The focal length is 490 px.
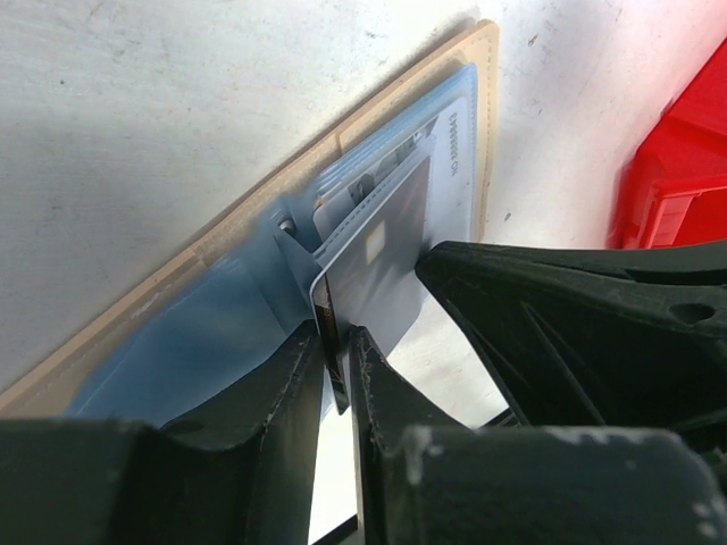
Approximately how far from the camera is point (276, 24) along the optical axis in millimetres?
97

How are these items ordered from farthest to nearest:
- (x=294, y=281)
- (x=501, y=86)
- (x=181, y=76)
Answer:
(x=501, y=86) > (x=294, y=281) > (x=181, y=76)

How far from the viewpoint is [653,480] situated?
0.100 feet

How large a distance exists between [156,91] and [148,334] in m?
0.055

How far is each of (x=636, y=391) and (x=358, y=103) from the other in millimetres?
109

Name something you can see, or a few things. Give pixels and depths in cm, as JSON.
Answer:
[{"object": "dark grey VIP credit card", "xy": [384, 256], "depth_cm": 15.0}]

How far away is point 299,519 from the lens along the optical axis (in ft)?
0.326

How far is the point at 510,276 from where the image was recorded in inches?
5.84

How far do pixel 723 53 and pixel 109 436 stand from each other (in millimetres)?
438

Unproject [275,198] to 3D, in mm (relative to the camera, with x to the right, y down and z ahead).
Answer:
(-22, -18, 121)

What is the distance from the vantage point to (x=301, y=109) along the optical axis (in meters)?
0.113

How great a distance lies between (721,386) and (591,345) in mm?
31

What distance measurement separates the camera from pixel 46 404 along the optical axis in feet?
0.343

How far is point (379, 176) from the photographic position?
0.459 ft

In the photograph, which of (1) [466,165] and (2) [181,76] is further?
(1) [466,165]

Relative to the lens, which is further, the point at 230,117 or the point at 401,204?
the point at 401,204

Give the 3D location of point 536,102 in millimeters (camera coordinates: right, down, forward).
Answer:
(68, -67, 195)

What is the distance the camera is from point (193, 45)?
88mm
